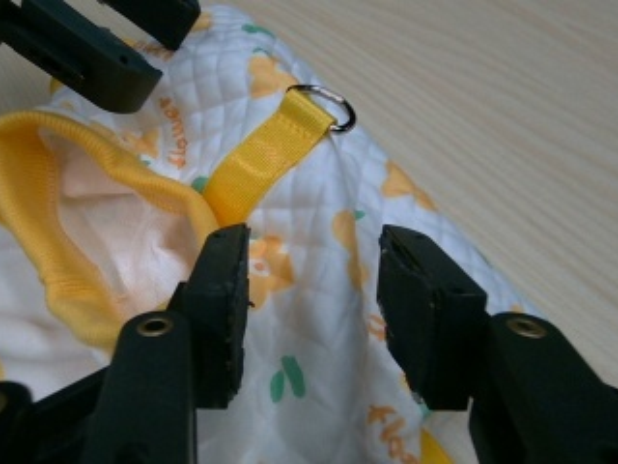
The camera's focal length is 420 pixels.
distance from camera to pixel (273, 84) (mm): 139
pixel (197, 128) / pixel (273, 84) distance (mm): 36
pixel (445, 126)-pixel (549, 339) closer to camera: pixel (549, 339)
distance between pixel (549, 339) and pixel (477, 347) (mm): 11
